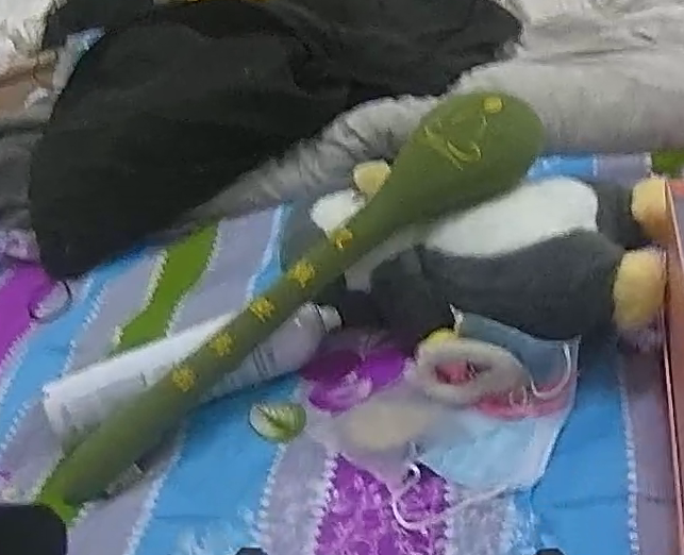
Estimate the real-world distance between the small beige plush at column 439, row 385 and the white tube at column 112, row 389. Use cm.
23.9 centimeters.
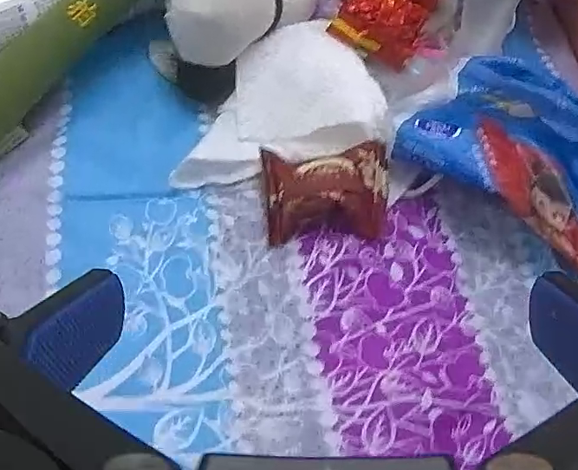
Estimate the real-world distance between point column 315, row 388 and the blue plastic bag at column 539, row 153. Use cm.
16.5 centimeters.
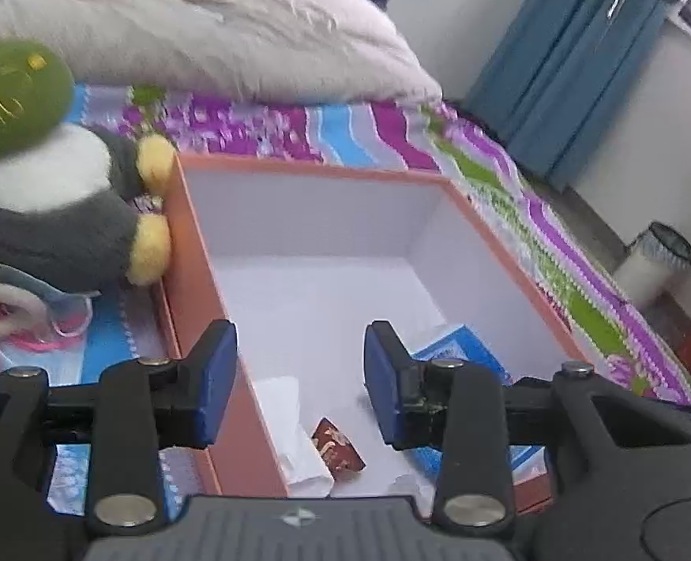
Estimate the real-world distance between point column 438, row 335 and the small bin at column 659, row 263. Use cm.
173.3 centimeters.
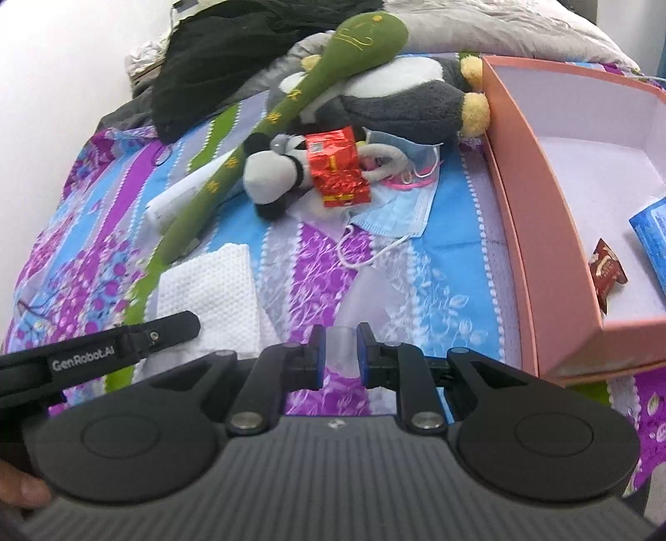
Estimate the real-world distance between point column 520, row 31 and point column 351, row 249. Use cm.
62.1 centimeters.
